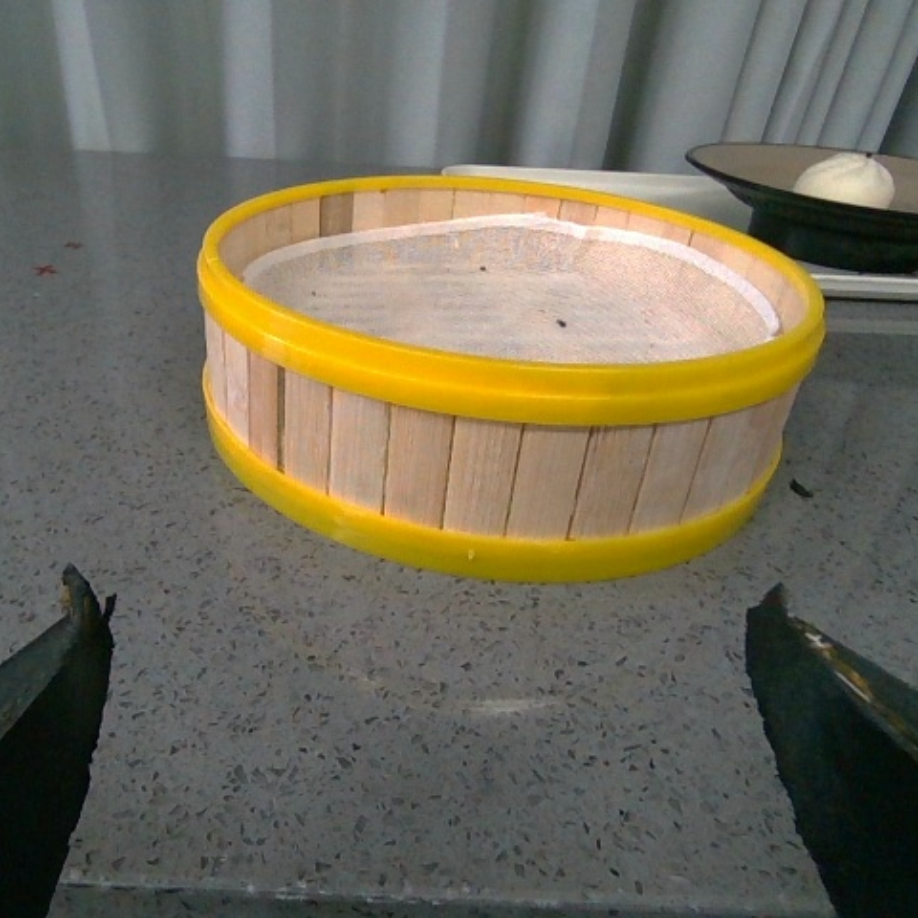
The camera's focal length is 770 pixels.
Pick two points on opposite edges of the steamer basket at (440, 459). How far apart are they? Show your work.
Real span ≈ 17.9 cm
Edges: (208, 341), (784, 416)
Span in the image = √((784 − 208)² + (416 − 341)²) = 581 px
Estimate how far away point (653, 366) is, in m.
0.196
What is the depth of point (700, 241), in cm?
32.8
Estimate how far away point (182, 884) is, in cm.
14.5
